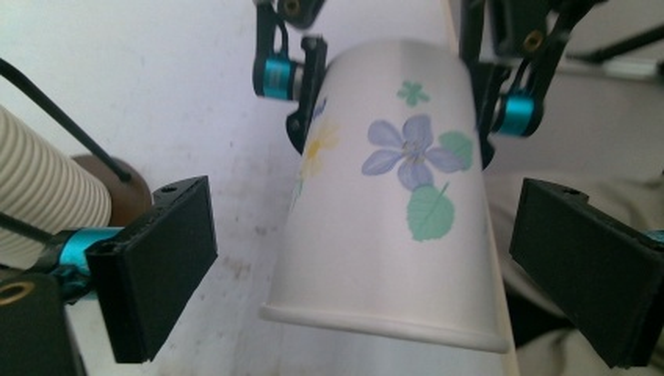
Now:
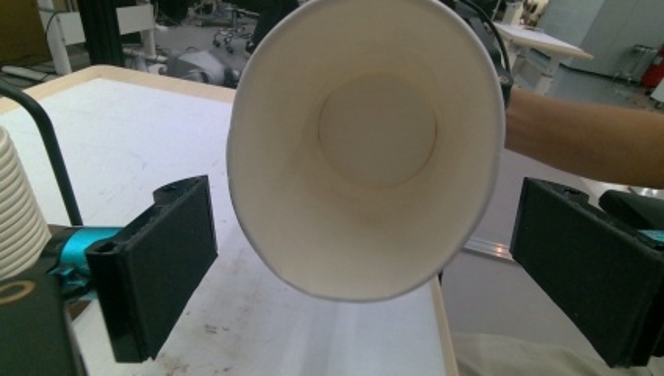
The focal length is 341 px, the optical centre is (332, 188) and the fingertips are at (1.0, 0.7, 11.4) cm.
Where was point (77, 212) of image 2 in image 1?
[88, 138]
